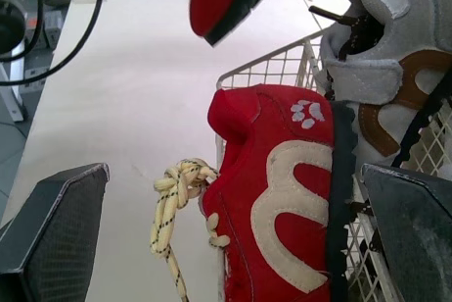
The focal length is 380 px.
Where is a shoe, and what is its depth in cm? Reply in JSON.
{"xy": [412, 30], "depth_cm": 17.4}
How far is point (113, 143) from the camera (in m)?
0.398
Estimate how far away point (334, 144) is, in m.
0.174
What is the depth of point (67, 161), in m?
0.383
